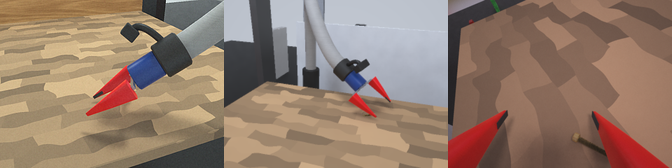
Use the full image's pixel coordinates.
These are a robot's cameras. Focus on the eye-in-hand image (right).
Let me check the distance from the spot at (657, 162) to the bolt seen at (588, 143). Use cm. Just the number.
7.4
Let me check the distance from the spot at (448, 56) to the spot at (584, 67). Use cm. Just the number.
267.1
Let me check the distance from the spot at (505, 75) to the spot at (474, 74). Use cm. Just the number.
7.1
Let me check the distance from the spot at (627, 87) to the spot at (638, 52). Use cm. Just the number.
7.0
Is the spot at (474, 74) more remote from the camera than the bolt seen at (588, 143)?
yep
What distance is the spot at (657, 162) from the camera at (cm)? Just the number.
7.2
